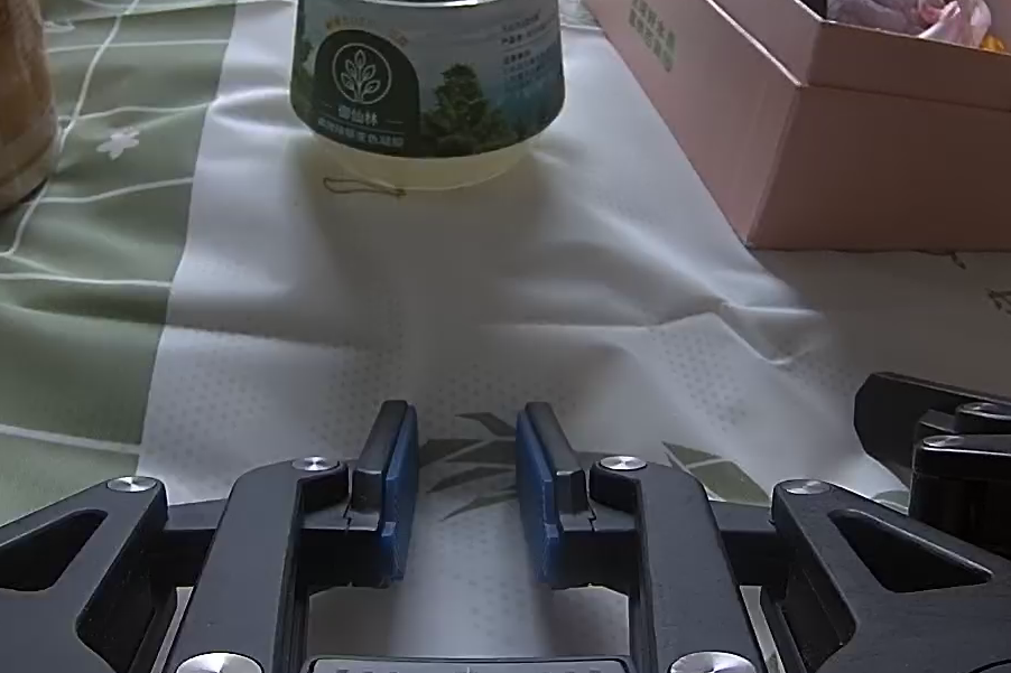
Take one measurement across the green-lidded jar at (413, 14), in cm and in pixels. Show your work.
True span ≈ 7.5 cm
Edge pixels: (297, 8), (559, 23)
Span in the image = sqrt((559 - 297)^2 + (23 - 8)^2) = 262 px
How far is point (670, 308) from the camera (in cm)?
20.1
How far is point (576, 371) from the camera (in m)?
0.180
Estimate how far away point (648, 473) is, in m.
0.103
